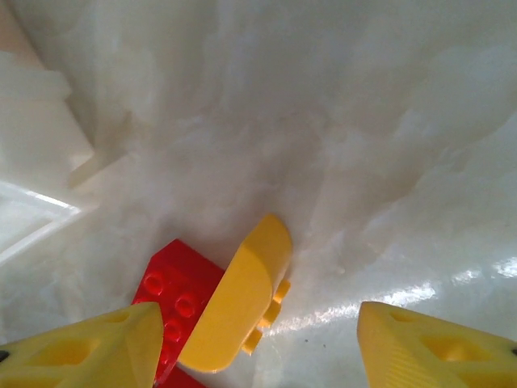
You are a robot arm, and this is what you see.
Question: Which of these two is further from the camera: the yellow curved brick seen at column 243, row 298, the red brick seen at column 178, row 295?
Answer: The red brick.

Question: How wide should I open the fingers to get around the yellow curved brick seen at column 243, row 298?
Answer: 1.9 centimeters.

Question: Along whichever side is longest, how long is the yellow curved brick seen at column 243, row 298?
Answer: 6.7 centimeters.

